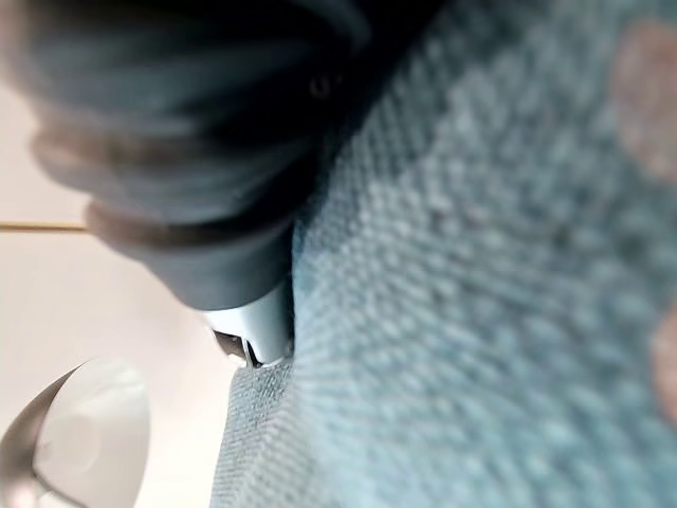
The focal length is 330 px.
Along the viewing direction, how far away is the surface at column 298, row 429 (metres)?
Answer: 0.082
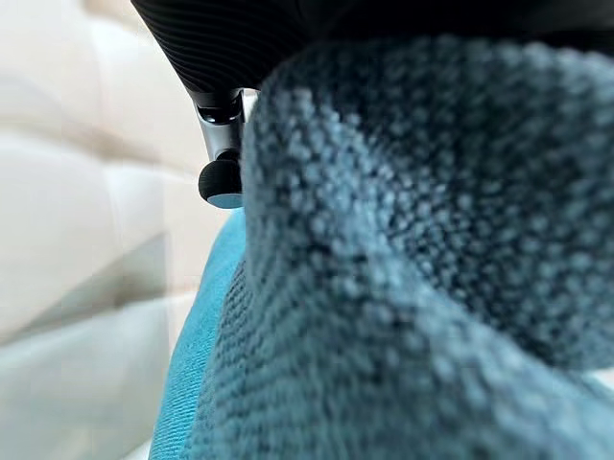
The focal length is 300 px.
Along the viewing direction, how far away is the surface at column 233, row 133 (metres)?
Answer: 0.139
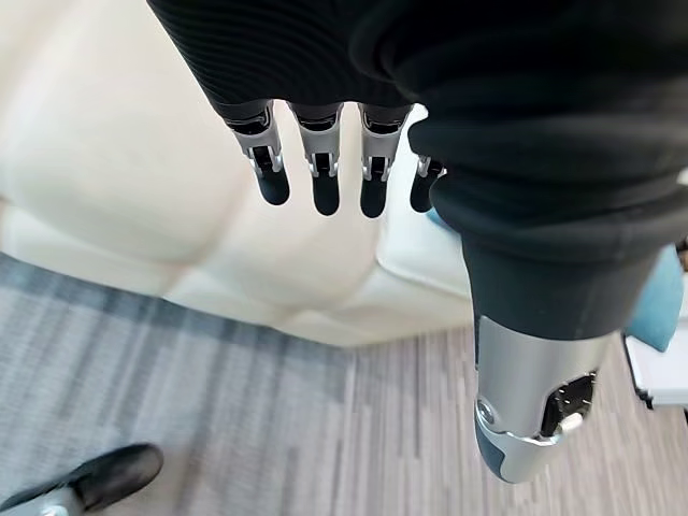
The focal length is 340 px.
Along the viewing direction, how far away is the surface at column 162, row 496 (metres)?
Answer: 0.526
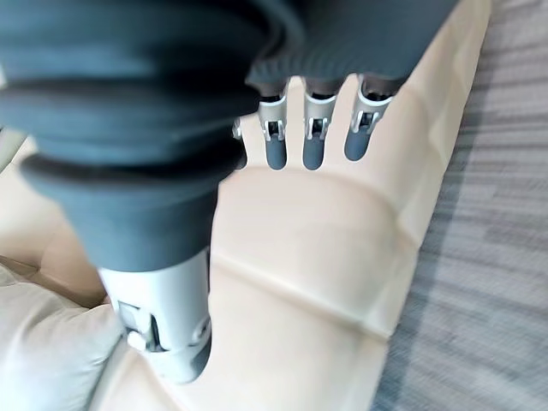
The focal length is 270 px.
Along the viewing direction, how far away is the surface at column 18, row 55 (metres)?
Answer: 0.040
